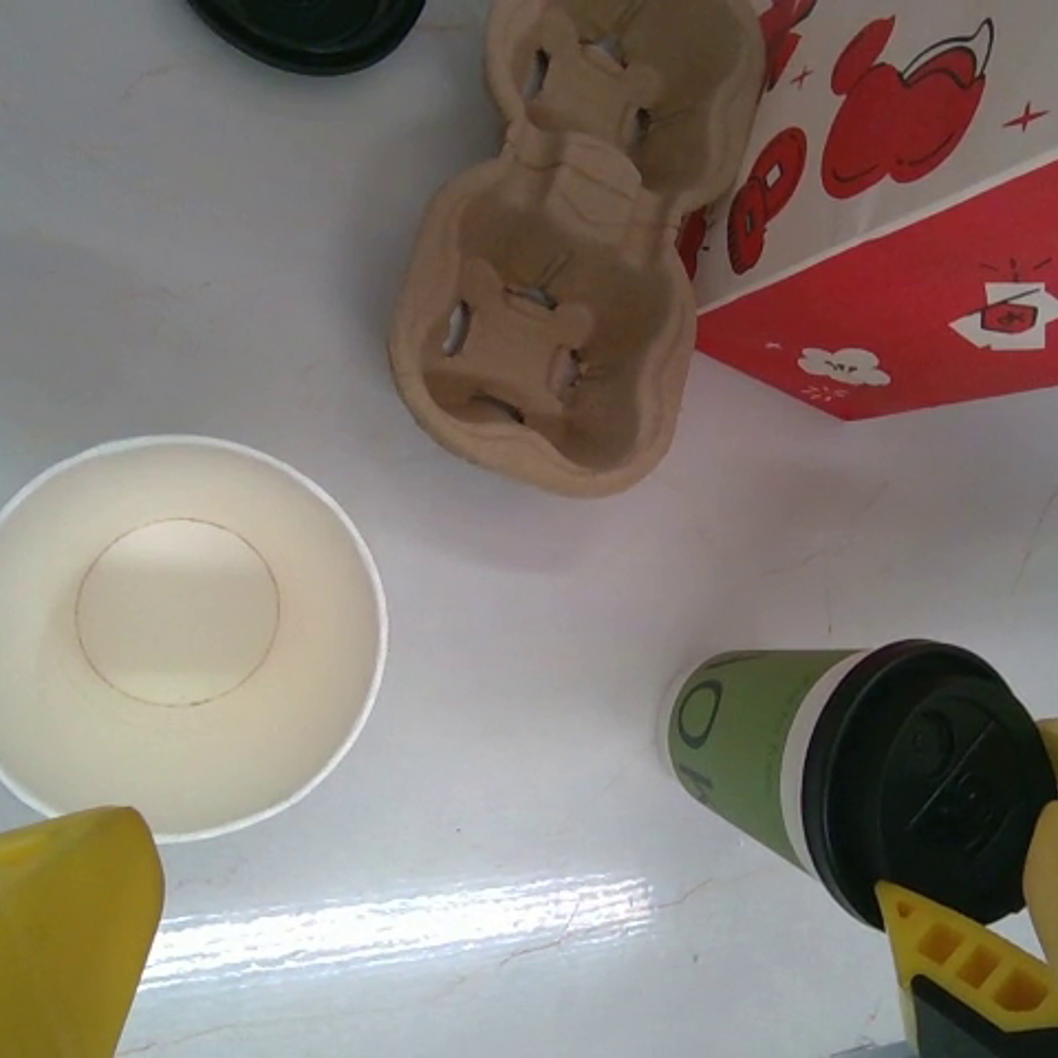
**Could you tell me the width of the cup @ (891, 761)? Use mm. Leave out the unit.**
79

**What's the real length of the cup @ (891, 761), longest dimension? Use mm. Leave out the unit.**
128

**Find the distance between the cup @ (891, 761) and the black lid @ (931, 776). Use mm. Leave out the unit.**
15

